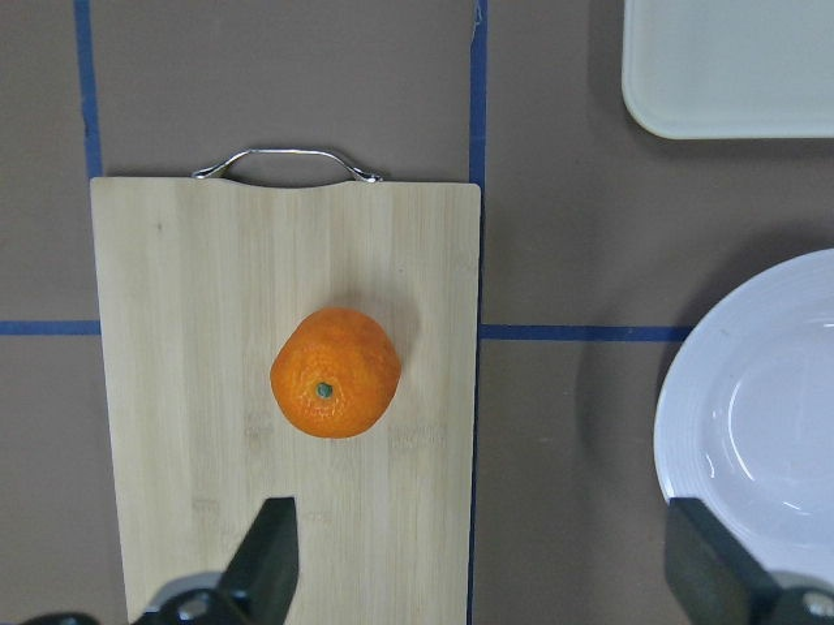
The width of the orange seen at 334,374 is 3 in.
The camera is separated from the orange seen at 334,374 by 13 in.
